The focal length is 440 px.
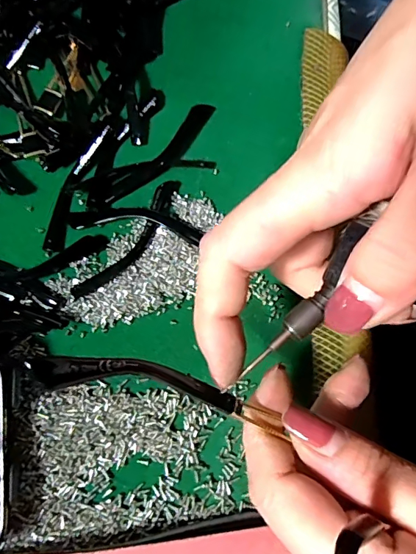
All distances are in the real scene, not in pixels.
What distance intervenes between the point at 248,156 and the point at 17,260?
0.422 ft

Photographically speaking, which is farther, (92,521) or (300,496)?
(92,521)

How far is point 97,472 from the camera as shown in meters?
0.197

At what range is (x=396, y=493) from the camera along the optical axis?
141 mm

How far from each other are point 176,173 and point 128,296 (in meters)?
0.068

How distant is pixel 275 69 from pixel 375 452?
0.196 m

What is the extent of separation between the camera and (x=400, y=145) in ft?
0.374

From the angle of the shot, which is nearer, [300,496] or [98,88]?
[300,496]

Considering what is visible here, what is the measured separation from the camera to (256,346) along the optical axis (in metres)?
0.211

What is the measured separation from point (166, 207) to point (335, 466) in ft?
0.454

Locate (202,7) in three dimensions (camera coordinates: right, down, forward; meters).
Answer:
(-0.003, -0.153, 0.250)

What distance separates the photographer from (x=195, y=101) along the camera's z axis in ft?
0.776

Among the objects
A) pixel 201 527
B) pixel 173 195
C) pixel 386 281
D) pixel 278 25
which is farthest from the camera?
pixel 278 25

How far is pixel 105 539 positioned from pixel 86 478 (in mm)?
26

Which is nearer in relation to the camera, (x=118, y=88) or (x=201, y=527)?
(x=201, y=527)

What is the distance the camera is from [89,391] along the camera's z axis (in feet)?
0.667

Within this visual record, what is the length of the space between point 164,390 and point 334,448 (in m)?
0.083

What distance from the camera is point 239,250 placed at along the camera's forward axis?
0.134 meters

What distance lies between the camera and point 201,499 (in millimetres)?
196

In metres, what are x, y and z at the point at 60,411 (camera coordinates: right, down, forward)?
(-0.066, 0.060, 0.198)

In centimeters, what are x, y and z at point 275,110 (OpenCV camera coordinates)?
(3.6, -8.9, 23.7)

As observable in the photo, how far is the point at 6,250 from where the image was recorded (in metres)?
0.219

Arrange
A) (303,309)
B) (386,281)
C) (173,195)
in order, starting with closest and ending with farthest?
(386,281) < (303,309) < (173,195)
